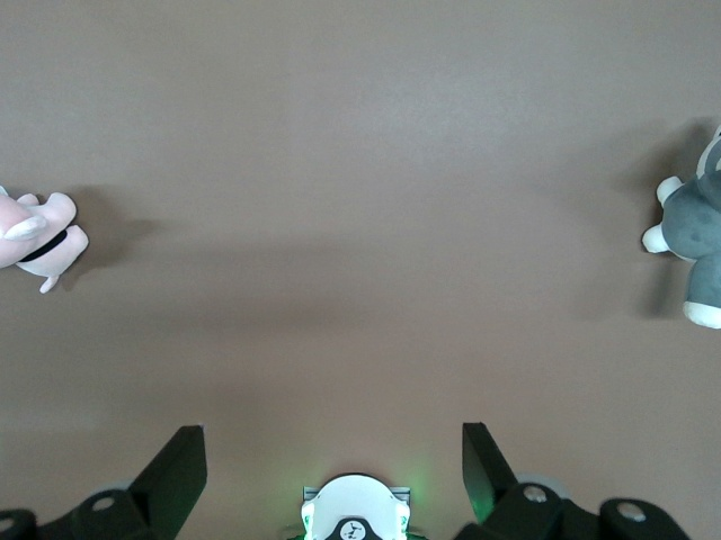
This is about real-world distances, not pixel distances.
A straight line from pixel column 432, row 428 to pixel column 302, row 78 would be 0.584 m long.
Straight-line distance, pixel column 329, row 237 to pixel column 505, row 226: 0.263 m.
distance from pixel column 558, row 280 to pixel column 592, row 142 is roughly 0.207 m
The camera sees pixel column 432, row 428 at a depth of 0.732 m.
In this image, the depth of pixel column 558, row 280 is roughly 0.668 m.
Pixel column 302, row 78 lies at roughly 0.606 m from the camera.
